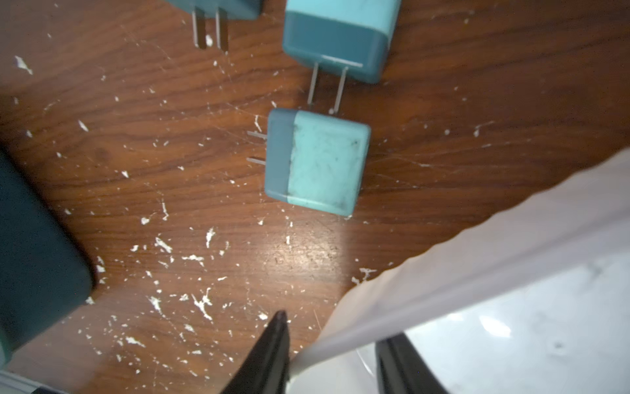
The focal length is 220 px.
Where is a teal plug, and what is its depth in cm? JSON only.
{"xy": [316, 145], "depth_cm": 9.9}
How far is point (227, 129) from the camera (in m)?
0.138
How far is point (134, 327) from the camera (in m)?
0.237
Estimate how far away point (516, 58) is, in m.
0.092
